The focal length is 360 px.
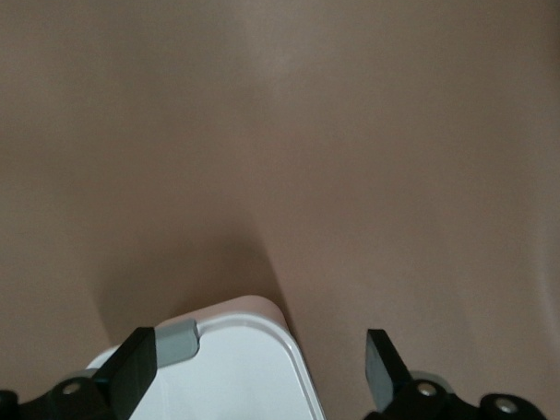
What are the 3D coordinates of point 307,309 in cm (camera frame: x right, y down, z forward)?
(3.9, 13.9, 49.6)

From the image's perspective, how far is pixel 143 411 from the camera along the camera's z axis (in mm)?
352

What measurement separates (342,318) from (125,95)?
0.425 meters

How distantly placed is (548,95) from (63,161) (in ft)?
2.137

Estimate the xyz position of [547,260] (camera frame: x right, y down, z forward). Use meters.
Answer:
(0.362, 0.068, 0.475)

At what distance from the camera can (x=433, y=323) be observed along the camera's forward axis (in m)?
0.489

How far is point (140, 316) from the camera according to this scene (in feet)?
1.663

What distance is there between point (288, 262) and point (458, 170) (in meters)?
0.259

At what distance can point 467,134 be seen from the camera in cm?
46.5

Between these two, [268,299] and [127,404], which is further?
[268,299]

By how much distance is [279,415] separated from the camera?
0.348 meters

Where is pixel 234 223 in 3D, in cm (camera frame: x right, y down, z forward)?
(-6.1, 1.8, 48.9)

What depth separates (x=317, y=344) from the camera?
500 mm

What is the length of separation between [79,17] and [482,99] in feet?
1.772

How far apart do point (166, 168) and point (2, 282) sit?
0.963 ft

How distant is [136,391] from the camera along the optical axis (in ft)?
0.435

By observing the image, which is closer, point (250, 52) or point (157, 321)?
point (250, 52)

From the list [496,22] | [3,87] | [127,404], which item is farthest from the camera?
[3,87]

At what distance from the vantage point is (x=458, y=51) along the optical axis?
1.496 ft

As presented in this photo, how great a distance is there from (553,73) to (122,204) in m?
0.593

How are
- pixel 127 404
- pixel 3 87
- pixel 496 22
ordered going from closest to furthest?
pixel 127 404 → pixel 496 22 → pixel 3 87

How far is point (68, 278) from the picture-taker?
50.7cm

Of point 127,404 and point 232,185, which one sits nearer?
point 127,404
